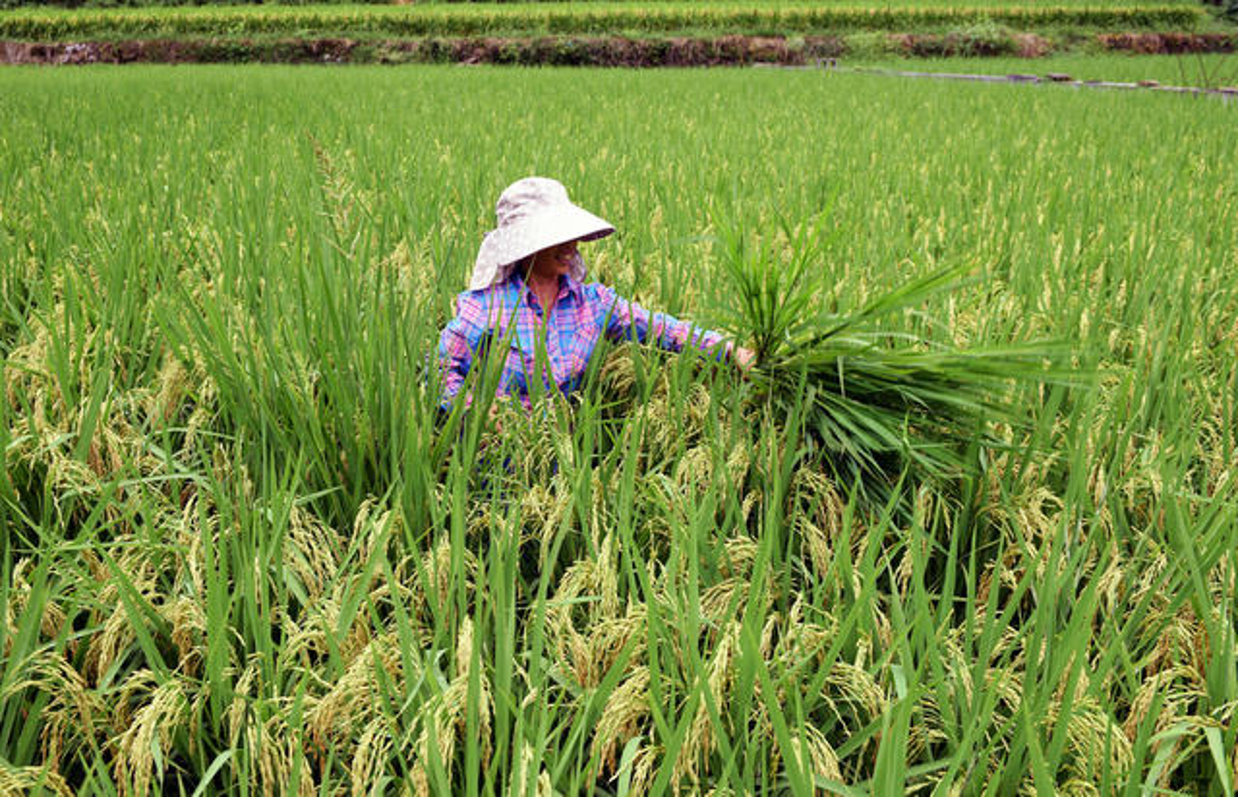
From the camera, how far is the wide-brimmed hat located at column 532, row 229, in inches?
112.9 inches
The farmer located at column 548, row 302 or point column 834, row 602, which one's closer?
point column 834, row 602
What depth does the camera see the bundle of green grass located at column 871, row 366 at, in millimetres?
2455 millimetres
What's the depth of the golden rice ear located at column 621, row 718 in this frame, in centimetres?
182.4 centimetres
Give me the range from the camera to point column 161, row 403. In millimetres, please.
2735 millimetres
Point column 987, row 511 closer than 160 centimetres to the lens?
nope
